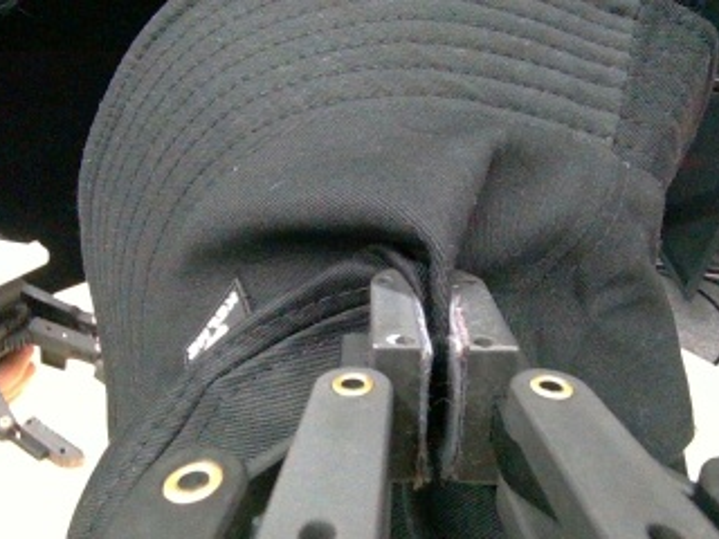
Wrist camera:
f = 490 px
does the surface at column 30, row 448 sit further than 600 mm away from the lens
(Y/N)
N

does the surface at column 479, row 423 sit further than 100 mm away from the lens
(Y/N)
N

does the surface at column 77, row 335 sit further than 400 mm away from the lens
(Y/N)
N

